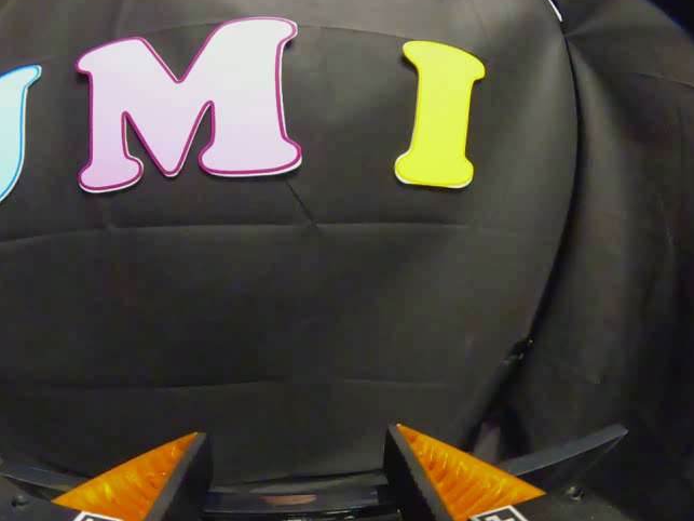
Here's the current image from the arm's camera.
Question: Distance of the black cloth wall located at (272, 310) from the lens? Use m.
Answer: 0.584 metres

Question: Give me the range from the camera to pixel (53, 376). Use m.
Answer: 0.502 metres

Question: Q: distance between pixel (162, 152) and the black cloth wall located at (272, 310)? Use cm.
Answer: 34.7 centimetres

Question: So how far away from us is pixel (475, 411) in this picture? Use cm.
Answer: 81.0 centimetres

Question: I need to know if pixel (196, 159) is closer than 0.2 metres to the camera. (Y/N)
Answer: N

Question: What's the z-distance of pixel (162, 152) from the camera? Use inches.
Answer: 17.9 inches

